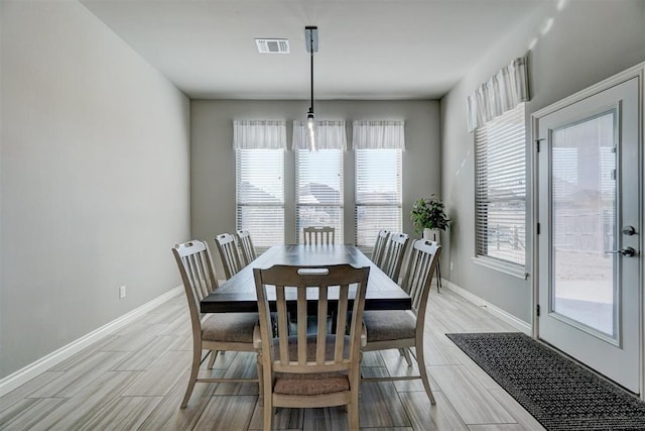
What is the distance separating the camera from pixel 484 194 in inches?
167

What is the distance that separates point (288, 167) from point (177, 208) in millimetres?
1781

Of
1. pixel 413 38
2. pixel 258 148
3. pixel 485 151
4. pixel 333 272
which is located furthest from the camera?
pixel 258 148

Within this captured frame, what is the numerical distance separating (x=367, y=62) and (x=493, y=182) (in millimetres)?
2049

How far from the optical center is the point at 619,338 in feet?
7.52

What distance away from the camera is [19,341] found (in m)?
2.38

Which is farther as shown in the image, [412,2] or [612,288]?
[412,2]

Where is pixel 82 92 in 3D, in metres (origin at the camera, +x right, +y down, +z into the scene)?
(-2.10, -1.07, 3.04)

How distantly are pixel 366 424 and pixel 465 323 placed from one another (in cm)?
213

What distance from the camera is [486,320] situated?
3738mm

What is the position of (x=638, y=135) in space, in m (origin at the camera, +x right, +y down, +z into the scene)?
(1.97, -0.50, 2.17)

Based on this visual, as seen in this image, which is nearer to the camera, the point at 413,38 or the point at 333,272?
the point at 333,272

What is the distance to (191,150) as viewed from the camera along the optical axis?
18.2 feet

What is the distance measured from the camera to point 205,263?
249 cm

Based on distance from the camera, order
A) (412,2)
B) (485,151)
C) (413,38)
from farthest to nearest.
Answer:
(485,151) > (413,38) > (412,2)

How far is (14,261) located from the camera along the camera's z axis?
7.72ft

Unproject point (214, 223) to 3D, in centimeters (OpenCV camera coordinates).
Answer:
(-174, 13, 557)

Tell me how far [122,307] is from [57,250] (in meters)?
1.12

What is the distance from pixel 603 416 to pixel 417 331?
3.60 ft

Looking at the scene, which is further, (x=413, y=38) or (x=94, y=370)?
(x=413, y=38)

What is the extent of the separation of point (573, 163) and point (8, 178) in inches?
160

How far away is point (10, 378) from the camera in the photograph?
2.29 meters

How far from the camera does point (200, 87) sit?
5027 mm
